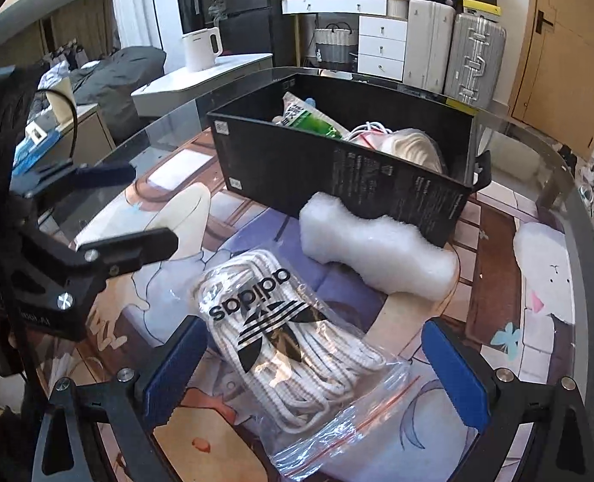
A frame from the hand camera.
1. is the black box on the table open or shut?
open at the top
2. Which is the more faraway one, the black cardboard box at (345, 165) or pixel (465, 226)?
pixel (465, 226)
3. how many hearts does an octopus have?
an octopus has three hearts.
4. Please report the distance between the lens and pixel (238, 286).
0.133 m
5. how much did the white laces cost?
can't tell from the photo
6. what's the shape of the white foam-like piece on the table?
long and lumpy, with a wavy outline
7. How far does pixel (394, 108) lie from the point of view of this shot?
0.199 m
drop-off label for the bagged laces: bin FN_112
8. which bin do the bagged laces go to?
they go to bin FN_112.
